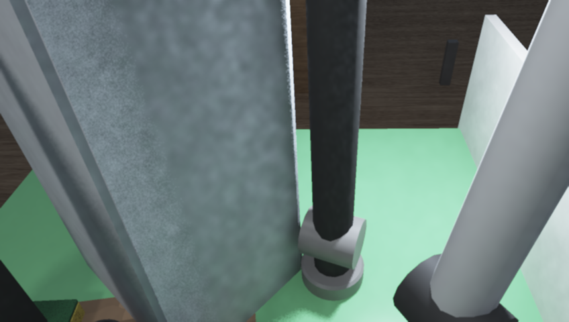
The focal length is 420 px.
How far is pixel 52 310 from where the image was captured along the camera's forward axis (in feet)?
2.033

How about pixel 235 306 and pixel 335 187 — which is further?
pixel 235 306

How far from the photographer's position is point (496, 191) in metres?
0.304

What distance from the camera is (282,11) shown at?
42.1 cm

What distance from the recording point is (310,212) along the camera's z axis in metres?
0.612

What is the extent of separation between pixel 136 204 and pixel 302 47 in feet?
6.419

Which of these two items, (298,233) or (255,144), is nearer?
(255,144)

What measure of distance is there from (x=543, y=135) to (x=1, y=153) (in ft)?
7.972

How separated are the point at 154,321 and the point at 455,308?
1.106ft

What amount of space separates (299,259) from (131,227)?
1.124 ft

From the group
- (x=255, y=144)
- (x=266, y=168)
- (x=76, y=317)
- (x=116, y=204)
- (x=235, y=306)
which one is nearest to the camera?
(x=116, y=204)

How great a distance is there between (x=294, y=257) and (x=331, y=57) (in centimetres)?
35.5

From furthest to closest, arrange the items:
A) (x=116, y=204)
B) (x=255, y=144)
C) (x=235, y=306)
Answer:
(x=235, y=306) → (x=255, y=144) → (x=116, y=204)

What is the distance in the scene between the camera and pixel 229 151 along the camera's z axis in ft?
1.466

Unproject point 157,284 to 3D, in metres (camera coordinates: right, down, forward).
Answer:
(-0.136, 0.132, 0.449)

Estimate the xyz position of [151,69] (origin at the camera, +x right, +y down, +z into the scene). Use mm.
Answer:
(-107, -74, 339)

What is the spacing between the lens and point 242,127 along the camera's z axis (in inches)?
17.61

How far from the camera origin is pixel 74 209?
1.637ft

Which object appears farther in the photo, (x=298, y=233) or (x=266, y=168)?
(x=298, y=233)

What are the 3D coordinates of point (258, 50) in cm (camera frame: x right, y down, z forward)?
(-2.6, -11.0, 41.9)

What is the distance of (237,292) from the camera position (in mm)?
576

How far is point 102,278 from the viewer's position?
0.661 metres

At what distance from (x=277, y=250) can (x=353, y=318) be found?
0.153m
